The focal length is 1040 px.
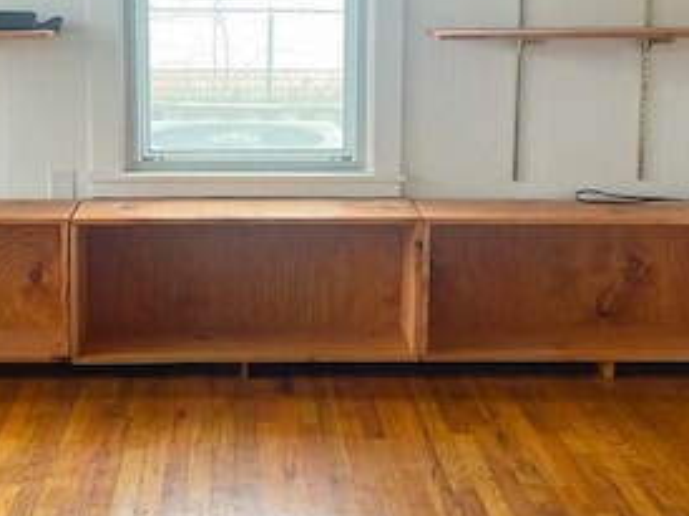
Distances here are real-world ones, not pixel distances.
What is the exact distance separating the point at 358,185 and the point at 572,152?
0.78 meters

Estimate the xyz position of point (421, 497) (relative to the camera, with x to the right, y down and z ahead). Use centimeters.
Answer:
(19, 62, 285)

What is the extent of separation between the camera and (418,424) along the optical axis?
331 cm

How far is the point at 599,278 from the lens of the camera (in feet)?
12.8

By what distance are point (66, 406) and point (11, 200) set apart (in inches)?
30.6

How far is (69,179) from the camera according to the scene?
3.63m

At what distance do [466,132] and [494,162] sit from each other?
15cm

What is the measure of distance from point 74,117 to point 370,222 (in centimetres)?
112

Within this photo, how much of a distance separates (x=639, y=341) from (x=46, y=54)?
2314 millimetres

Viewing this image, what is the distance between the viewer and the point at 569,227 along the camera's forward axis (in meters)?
3.77

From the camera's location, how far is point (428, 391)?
3.57 meters

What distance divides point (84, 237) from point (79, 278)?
15 cm

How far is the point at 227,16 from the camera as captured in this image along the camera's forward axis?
3.62m

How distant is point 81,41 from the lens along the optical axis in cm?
353

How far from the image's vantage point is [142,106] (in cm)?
367

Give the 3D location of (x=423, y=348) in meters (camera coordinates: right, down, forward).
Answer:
(0.26, 0.30, 3.57)

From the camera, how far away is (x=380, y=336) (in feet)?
12.3

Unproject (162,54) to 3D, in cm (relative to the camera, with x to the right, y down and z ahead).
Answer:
(-65, -73, 364)
